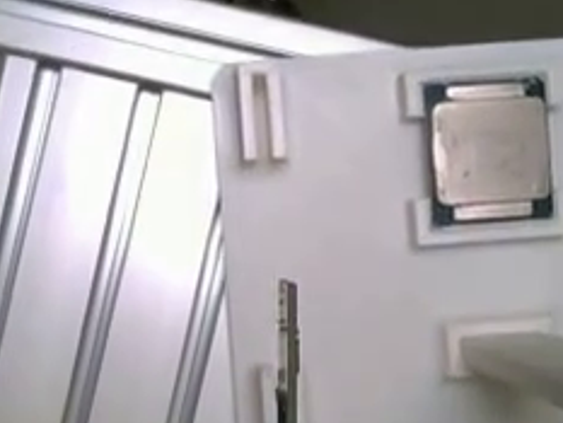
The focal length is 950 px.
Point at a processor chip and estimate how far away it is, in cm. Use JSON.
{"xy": [491, 146], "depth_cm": 34.5}
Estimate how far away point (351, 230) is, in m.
0.359
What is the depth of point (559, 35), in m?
1.241
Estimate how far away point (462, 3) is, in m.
1.238
